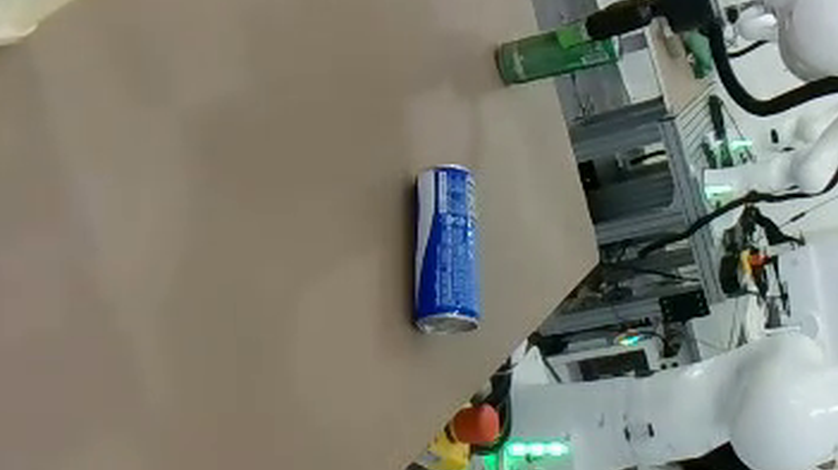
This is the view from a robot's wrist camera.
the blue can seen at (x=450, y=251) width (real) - 5 centimetres
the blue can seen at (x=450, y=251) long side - 14 centimetres
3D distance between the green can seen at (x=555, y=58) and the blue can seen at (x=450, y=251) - 35 centimetres
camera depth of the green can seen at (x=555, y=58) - 93 centimetres
